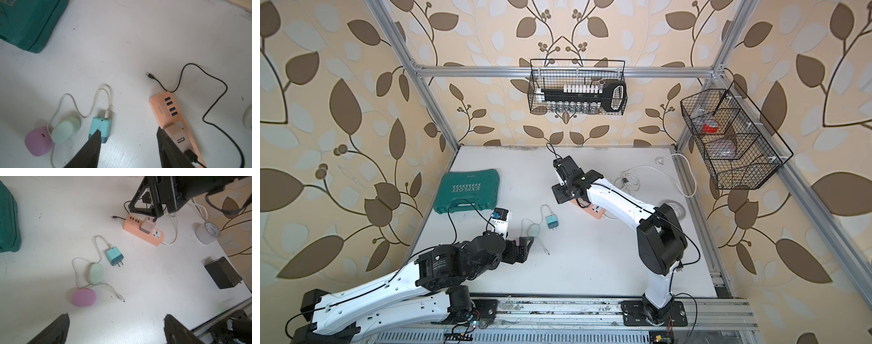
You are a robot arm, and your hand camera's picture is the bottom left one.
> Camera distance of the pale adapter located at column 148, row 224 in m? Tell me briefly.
Maybe 0.323 metres.
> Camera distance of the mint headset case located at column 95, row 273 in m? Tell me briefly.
Maybe 0.267 metres.
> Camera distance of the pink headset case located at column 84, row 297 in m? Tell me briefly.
Maybe 0.239 metres.
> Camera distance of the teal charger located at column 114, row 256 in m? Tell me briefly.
Maybe 0.297 metres.
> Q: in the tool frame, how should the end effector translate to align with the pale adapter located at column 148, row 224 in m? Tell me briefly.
Move 0.105 metres right and 0.049 metres up.
